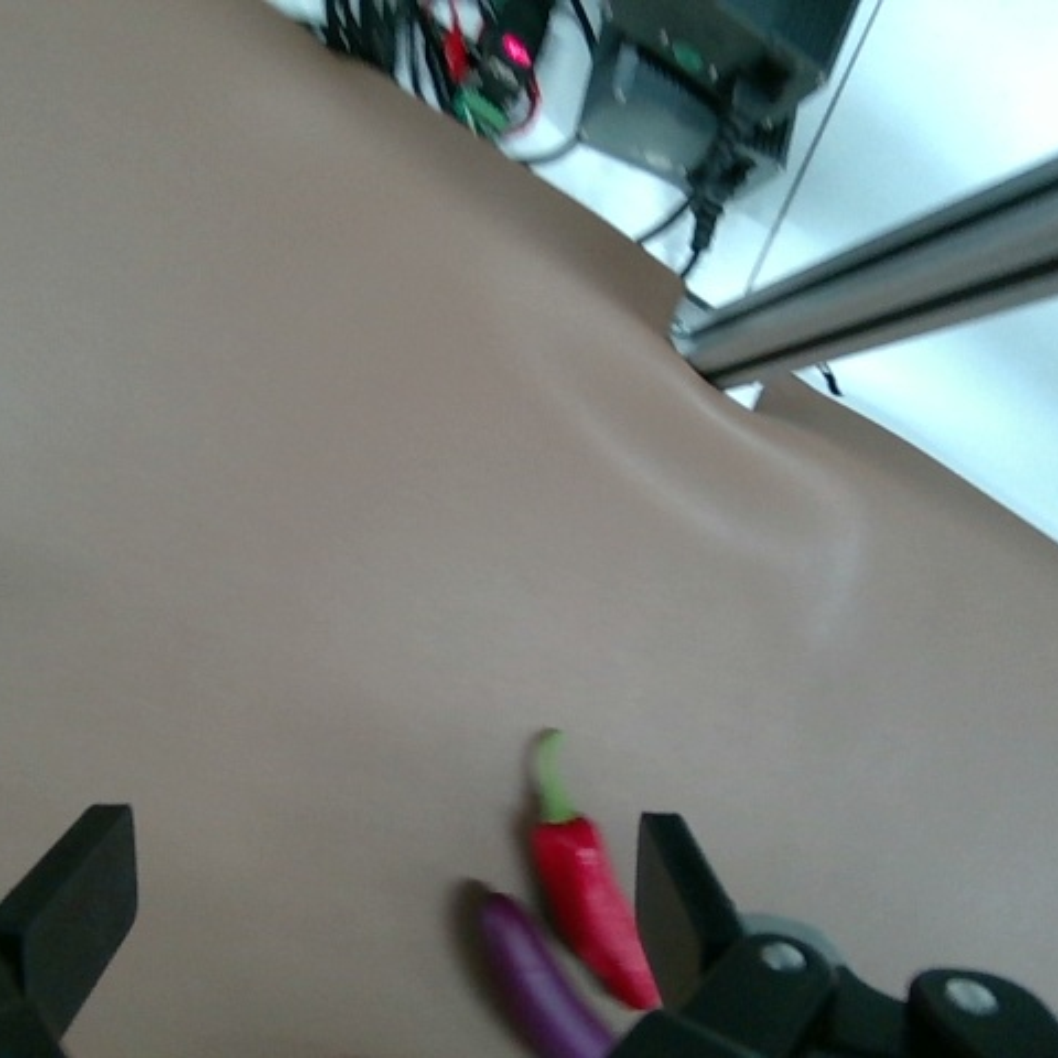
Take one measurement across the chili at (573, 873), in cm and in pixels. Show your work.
Actual span ≈ 15.6 cm
Opposite edges: (527, 760), (627, 1005)
Apparent span = √((627 − 527)² + (1005 − 760)²) = 265 px
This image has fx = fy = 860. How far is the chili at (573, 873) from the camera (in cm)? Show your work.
Distance = focal length × actual span ÷ apparent span = 860 × 15.6 ÷ 265 = 50.6 cm
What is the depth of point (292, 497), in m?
0.464
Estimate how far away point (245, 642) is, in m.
0.456
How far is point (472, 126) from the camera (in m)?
0.502
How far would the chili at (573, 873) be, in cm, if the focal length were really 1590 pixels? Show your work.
Distance = focal length × actual span ÷ apparent span = 1590 × 15.6 ÷ 265 = 93.6 cm
